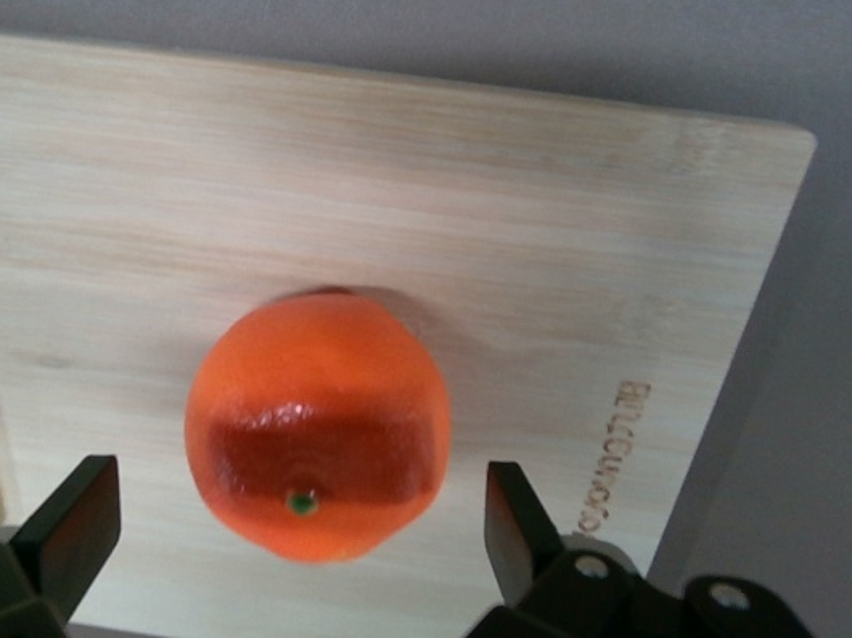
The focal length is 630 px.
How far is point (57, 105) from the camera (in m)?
0.184
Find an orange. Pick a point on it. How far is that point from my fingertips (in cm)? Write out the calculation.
Where the fingertips would meet: at (303, 494), depth ≈ 16.4 cm
Orange: at (317, 423), depth ≈ 15.7 cm
Forward = object depth - fingertip depth = 15.7 - 16.4 = -0.7 cm
Right of the fingertips ≈ 0.4 cm
Down from the fingertips ≈ -2.1 cm
Straight-line distance = √(forward² + right² + down²) = √((-0.7)² + 0.4² + (-2.1)²) = 2.2 cm
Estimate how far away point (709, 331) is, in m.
0.194
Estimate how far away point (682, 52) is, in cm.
17.6
